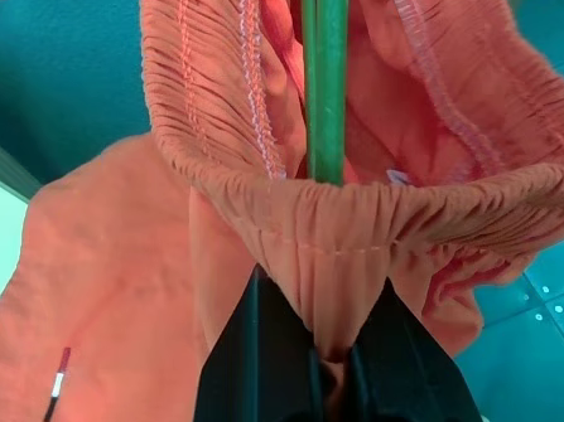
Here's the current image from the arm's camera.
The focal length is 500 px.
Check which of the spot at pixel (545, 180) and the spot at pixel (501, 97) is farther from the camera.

the spot at pixel (501, 97)

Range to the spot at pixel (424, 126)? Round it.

around 5 in

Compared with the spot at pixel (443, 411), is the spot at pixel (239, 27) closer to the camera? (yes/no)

no

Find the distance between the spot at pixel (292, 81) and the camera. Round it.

around 4 in

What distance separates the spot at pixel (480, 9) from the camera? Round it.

around 5 in

